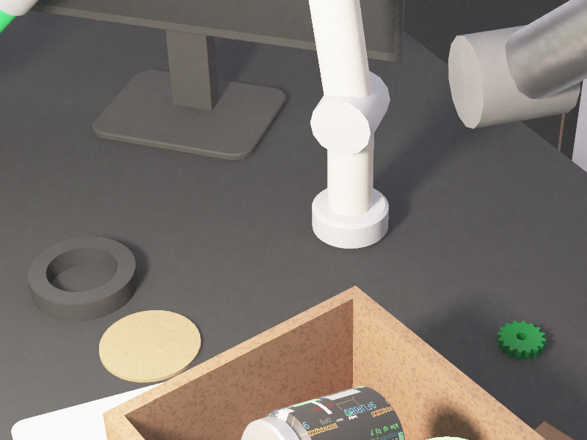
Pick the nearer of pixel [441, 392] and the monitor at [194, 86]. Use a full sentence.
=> Of pixel [441, 392] and the monitor at [194, 86], the shallower in depth is pixel [441, 392].
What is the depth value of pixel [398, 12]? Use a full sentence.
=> Pixel [398, 12] is at a depth of 1.35 meters.
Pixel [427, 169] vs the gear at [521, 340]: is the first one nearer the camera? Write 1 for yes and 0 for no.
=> 0
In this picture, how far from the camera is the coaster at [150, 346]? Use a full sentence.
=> The estimated depth of the coaster at [150, 346] from the camera is 1.18 meters.
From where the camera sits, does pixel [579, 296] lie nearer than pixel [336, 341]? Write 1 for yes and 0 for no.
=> 0
